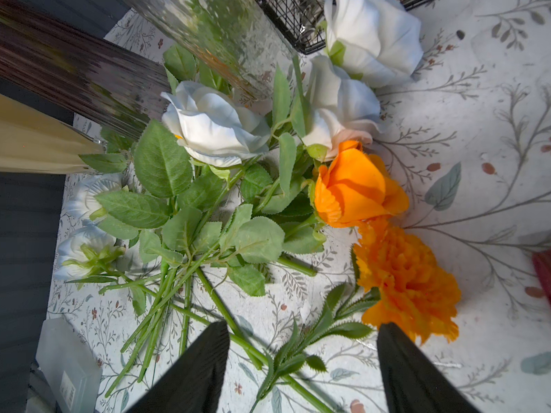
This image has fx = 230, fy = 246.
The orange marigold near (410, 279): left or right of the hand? Right
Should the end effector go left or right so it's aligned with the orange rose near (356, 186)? Right
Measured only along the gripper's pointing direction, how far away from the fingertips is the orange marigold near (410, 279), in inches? 1.3 inches
